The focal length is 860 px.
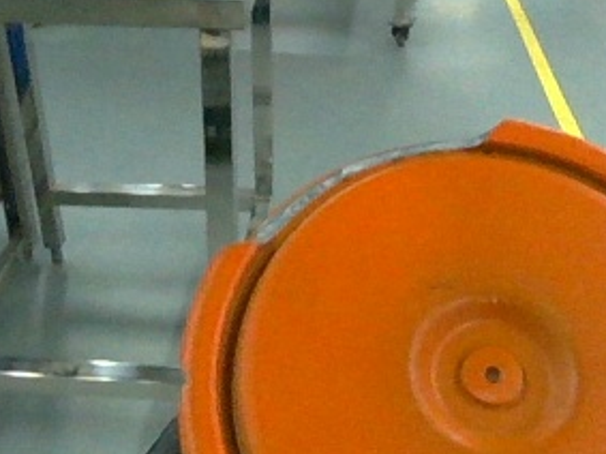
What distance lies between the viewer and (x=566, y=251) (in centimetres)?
6.8

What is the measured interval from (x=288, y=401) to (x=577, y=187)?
0.028 m

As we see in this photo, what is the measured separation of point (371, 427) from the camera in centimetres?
6.7

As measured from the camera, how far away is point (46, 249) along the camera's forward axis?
1.954 metres

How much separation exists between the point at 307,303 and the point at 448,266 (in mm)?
12

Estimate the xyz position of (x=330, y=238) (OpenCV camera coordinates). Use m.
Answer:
(0.002, 0.001, 0.069)

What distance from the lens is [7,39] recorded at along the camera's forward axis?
1.604 metres

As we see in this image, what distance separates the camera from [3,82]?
5.334 ft

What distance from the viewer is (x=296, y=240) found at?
7.0 cm

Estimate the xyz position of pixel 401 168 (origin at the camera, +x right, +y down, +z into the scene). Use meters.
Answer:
(0.008, -0.005, 0.071)

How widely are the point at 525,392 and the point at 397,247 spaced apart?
1.5 centimetres

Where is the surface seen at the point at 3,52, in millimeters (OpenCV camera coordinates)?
(-562, -327, 1610)

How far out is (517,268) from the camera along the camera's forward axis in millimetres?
69

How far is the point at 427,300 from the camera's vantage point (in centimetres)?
6.9

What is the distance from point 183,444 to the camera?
0.224 feet
